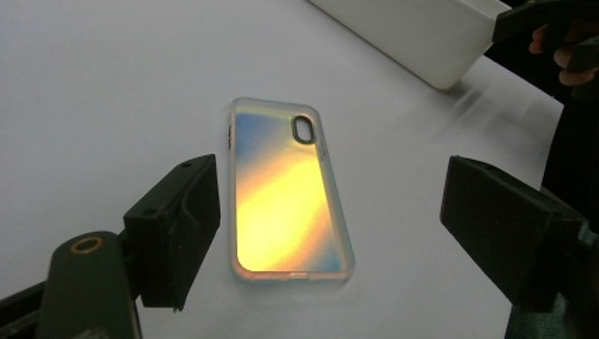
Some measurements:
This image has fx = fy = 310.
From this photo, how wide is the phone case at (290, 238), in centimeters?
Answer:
That'd be about 7.4 centimeters.
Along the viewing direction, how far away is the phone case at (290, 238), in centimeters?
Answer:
Somewhere near 18.8 centimeters.
